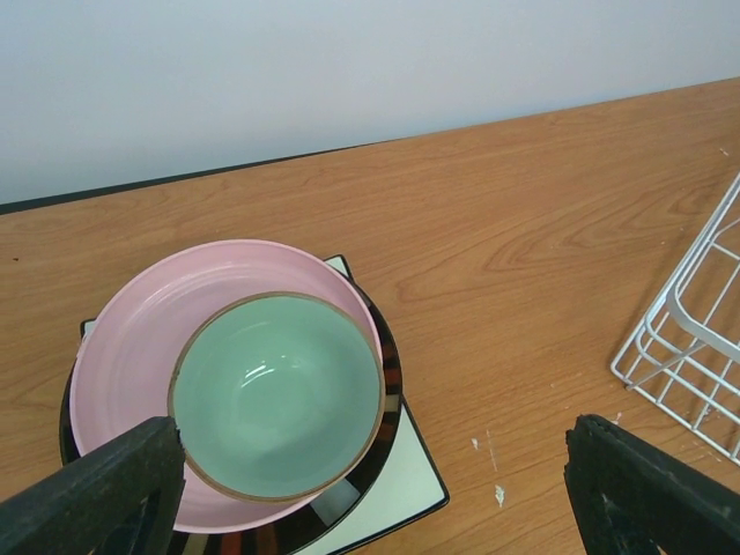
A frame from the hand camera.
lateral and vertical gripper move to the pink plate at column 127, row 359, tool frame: 0.168 m left, then 0.108 m down.
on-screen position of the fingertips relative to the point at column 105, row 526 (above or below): Above.
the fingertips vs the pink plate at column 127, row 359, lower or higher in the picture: Lower.
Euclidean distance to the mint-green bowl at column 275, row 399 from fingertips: 0.203 m.
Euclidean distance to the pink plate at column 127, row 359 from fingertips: 0.271 m.
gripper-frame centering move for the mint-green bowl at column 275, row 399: 0.060 m left, then 0.117 m down.
